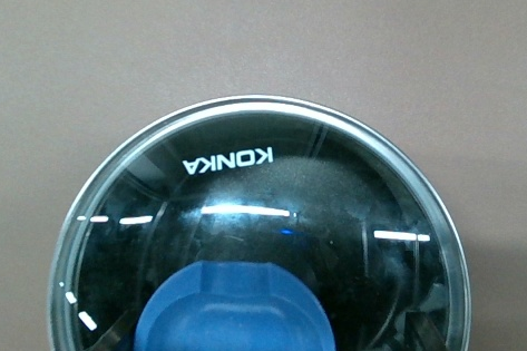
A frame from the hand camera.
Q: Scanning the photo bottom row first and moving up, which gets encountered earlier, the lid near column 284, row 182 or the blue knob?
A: the blue knob
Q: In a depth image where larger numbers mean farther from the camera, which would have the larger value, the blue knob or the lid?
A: the lid
